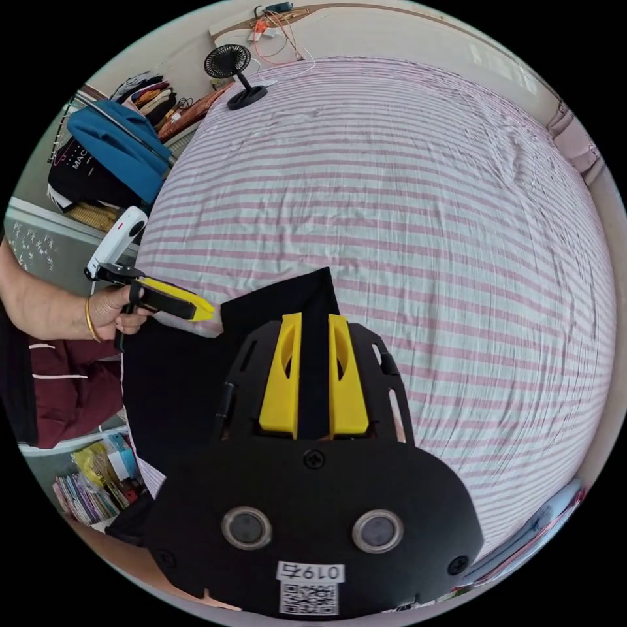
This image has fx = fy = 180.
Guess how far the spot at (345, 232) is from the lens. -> 326 millimeters.
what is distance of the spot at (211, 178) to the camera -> 418 millimeters.
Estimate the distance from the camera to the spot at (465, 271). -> 266 millimeters.
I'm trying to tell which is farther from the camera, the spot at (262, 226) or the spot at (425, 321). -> The spot at (262, 226).
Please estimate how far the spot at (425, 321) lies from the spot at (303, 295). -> 224 millimeters.
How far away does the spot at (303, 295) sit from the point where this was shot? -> 334 millimeters.
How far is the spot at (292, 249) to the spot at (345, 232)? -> 109 millimeters.
